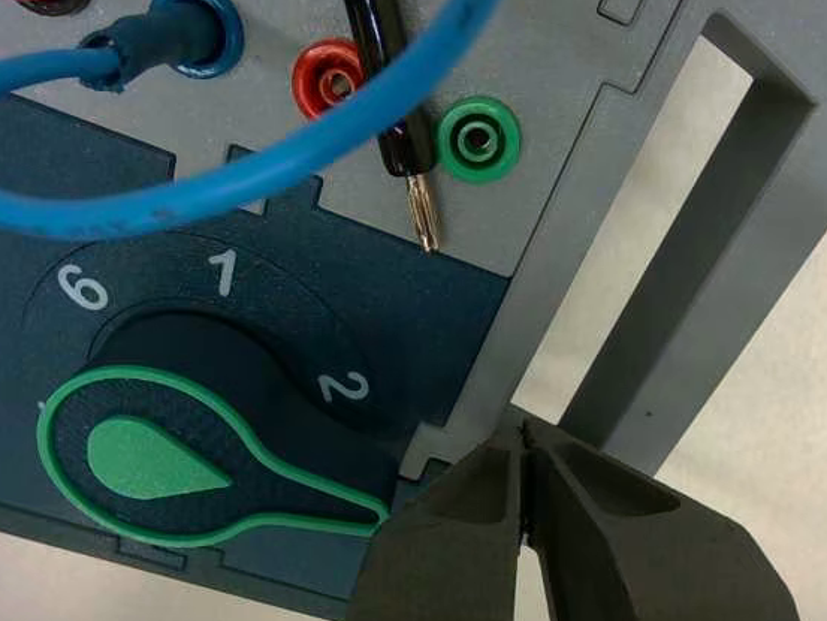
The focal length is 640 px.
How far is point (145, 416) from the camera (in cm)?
12.0
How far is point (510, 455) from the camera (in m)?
0.112
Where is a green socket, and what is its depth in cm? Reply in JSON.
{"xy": [479, 135], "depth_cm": 10.9}
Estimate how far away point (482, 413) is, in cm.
13.5
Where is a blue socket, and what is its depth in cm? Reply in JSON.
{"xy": [232, 32], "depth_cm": 10.0}
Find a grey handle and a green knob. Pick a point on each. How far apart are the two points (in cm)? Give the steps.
Grey handle: at (693, 332), depth: about 13.1 cm
Green knob: at (154, 457), depth: about 12.3 cm
Gap across the image: about 10.9 cm
Depth gap = 13.1 - 12.3 = 0.8 cm
Straight-line distance = sqrt(gap across the image^2 + depth gap^2) = sqrt(10.9^2 + 0.8^2) = 10.9 cm
